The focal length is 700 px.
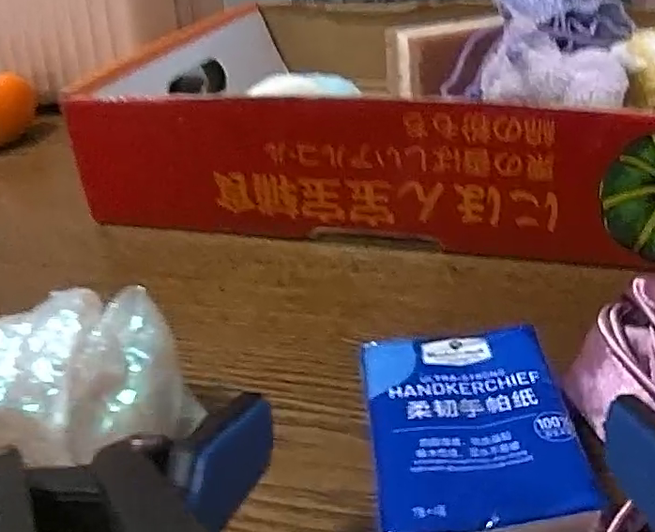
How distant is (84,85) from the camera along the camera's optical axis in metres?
0.339

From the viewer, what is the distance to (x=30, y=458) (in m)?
0.186

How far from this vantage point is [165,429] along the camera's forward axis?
0.641 feet

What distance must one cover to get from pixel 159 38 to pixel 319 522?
42.7cm

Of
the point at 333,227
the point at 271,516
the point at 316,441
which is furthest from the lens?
the point at 333,227

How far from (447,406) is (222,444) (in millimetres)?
84

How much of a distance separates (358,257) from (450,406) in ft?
0.426

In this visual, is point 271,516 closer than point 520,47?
Yes

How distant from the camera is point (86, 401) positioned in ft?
0.590

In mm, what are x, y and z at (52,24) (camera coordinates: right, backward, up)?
(-227, -508, 188)

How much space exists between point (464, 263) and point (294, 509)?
5.45 inches

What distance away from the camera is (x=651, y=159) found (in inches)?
9.38

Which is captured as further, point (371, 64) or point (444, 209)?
point (371, 64)

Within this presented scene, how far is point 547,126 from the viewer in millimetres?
246

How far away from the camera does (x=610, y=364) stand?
17.9 cm

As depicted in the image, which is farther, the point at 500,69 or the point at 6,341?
the point at 500,69

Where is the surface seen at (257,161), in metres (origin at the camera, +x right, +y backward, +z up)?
(-0.031, -0.302, 0.045)

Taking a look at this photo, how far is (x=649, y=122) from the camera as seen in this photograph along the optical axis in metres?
0.231

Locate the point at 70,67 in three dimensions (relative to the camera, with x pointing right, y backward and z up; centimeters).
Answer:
(-21.2, -52.3, 15.6)

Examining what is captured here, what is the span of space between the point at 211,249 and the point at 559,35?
0.180 meters

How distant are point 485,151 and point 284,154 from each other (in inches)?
3.36

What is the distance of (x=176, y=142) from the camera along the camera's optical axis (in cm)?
31.1

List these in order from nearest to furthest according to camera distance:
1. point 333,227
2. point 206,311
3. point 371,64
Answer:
point 206,311 < point 333,227 < point 371,64
